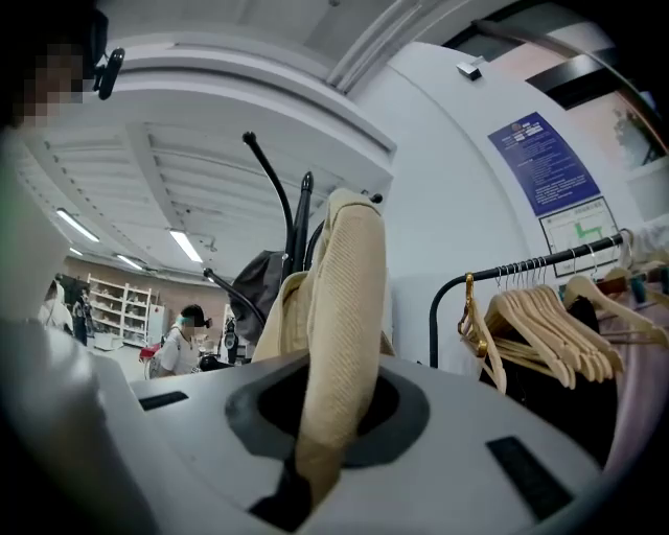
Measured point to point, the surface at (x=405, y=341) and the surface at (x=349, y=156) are one hundred ten centimetres apart.
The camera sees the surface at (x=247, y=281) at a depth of thirty centimetres.
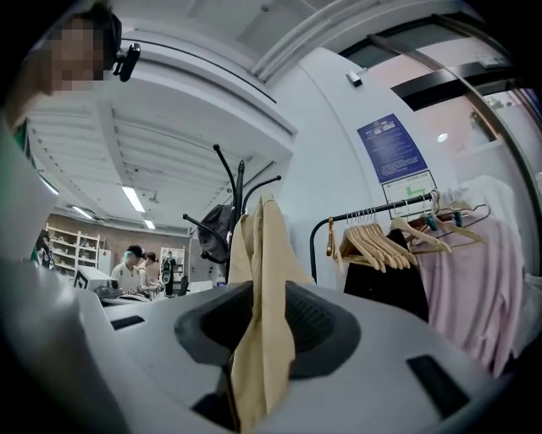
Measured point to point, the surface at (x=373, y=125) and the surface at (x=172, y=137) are one hundred ninety-one centimetres apart.
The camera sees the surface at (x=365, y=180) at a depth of sixty-eight centimetres.
